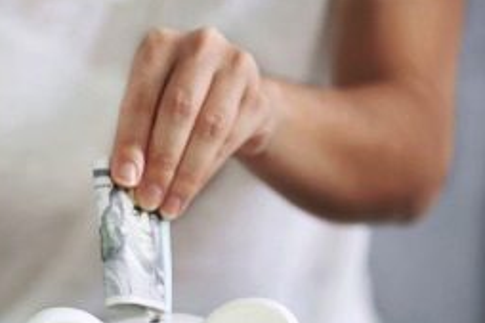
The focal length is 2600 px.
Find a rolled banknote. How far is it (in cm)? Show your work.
Position in the image: (132, 249)
Endpoints: (104, 167), (151, 310)
Size in pixels = √((151 − 104)² + (310 − 167)²) = 151 px
Physical size ≈ 6.5 cm
Depth = focal length × physical size ÷ size in pixels = 2600 × 6.5 ÷ 151 = 111.9 cm
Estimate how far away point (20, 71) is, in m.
1.652
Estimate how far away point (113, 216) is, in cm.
112.0
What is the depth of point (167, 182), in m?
1.122
